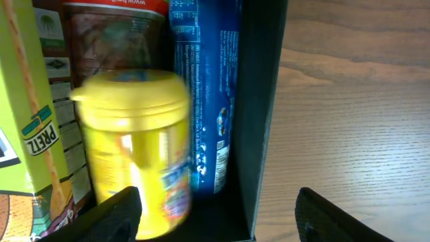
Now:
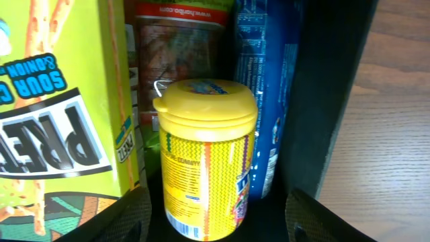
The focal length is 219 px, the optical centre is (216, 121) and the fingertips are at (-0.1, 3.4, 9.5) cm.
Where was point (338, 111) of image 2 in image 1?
[268, 96]
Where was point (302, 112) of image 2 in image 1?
[245, 101]
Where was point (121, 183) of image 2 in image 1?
[35, 177]
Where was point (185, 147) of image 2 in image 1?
[107, 139]
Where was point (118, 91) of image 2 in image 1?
[25, 77]
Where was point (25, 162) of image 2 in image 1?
out of view
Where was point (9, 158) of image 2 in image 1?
out of view
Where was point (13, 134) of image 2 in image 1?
out of view
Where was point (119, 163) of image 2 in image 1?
[31, 155]
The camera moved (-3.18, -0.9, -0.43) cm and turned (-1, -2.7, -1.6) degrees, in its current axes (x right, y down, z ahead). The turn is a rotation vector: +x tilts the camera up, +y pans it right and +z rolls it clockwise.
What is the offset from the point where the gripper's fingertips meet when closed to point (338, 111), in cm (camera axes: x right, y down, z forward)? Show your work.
Same point in image 1: (268, 96)
Lens distortion: small
Corrected for the turn = (268, 96) rotated by (1, 2.7, 1.6) degrees = (280, 93)
Disparity in x = 280 - 338 = -58 px
Pixels from centre = 280 - 216 = 64 px
Depth = (focal length * move right - pixels from centre * move ahead) / disparity = (219 * (-3.18) - 64 * (-0.43)) / (-58) = (-696.42 - (-27.52)) / (-58) = -668.9 / (-58) = 11.5 cm
Right of the camera = (x - centre x) * depth / focal length = (338 - 216) * 11.5 / 219 = 6.4 cm
Down from the camera = (y - centre y) * depth / focal length = (111 - 121) * 11.5 / 219 = -0.5 cm
From the fingertips = (right, down, depth) - fingertips = (6.4, -0.5, 11.5) - (-0.1, 3.4, 9.5) = (6.5, -3.9, 2.0) cm
Would the fingertips close on that exact spot? no
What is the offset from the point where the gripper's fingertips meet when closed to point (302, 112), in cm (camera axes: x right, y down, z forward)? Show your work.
Same point in image 1: (245, 101)
Lens distortion: small
Corrected for the turn = (245, 101) rotated by (1, 2.7, 1.6) degrees = (256, 98)
Disparity in x = 256 - 302 = -46 px
Pixels from centre = 256 - 216 = 40 px
Depth = (focal length * move right - pixels from centre * move ahead) / disparity = (219 * (-3.18) - 40 * (-0.43)) / (-46) = (-696.42 - (-17.2)) / (-46) = -679.22 / (-46) = 14.8 cm
Right of the camera = (x - centre x) * depth / focal length = (302 - 216) * 14.8 / 219 = 5.8 cm
Down from the camera = (y - centre y) * depth / focal length = (112 - 121) * 14.8 / 219 = -0.6 cm
From the fingertips = (right, down, depth) - fingertips = (5.8, -0.6, 14.8) - (-0.1, 3.4, 9.5) = (5.9, -4.0, 5.3) cm
Would the fingertips close on that exact spot? no
